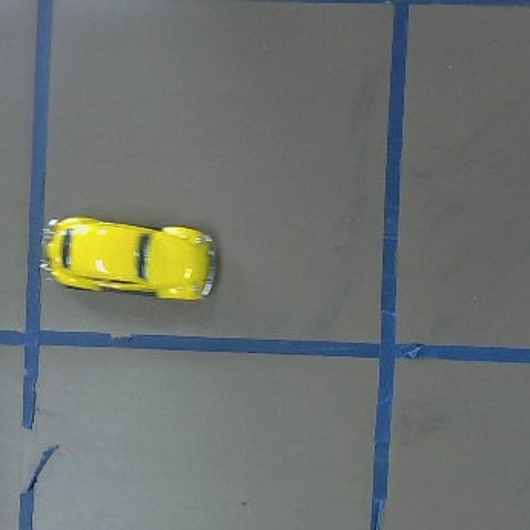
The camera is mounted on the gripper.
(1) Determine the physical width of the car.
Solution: That'd be about 1.7 inches.
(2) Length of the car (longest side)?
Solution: About 4.5 inches.
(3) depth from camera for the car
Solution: That's 18.0 inches.
